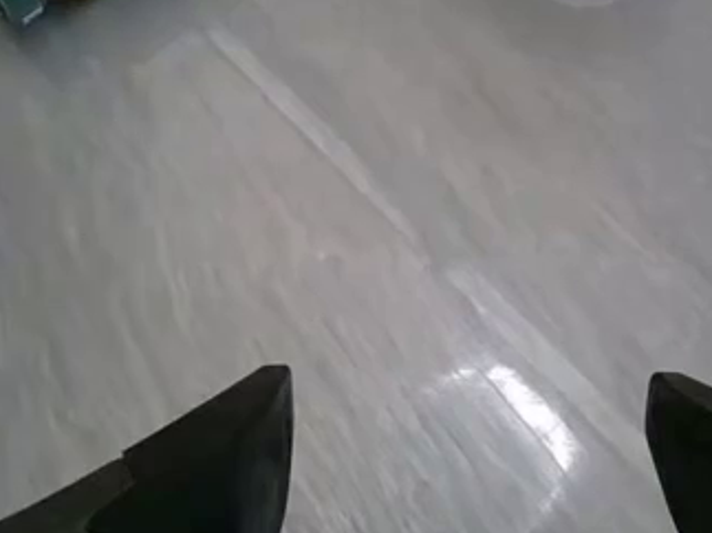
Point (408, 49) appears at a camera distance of 10.7 in.
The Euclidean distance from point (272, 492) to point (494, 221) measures 6.1 in.
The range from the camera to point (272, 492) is 3.7 in.
